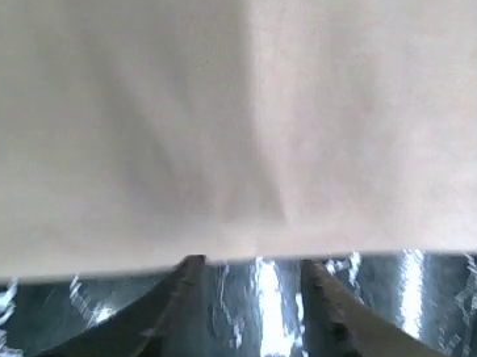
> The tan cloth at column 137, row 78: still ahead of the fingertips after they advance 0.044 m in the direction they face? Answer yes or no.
No
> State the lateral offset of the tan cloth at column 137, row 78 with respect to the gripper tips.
That's 31 mm left.
